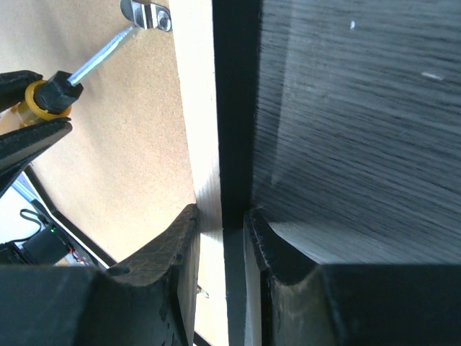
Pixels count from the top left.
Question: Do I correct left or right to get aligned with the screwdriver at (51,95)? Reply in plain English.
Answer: Compared with the jaws, the screwdriver at (51,95) is off to the left.

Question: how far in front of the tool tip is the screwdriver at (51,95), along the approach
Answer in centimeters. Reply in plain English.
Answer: For the fingertips to be even with the screwdriver at (51,95), the arm must advance 2.9 cm.

